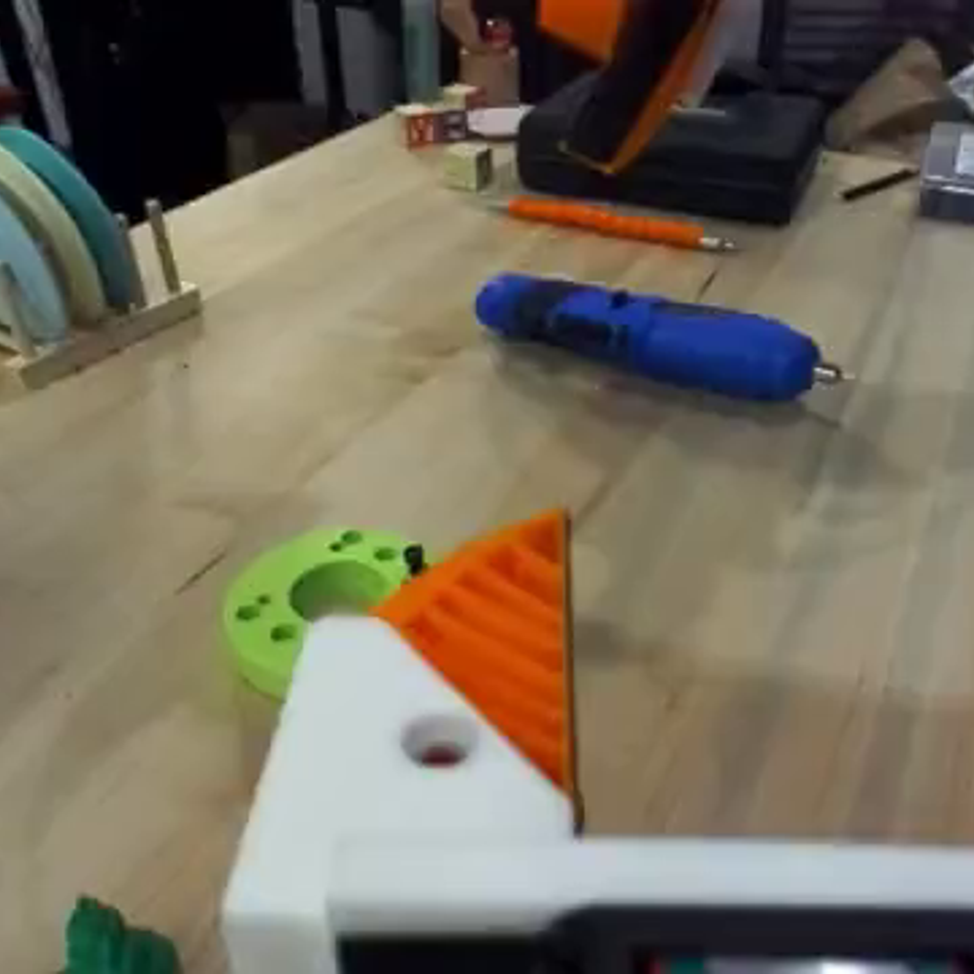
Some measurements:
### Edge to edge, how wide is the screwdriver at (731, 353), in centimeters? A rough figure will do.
4 cm.

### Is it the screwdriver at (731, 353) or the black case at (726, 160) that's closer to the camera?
The screwdriver.

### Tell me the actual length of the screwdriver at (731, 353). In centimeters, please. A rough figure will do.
23 cm.

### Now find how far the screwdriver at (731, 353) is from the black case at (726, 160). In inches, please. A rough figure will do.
11 in.

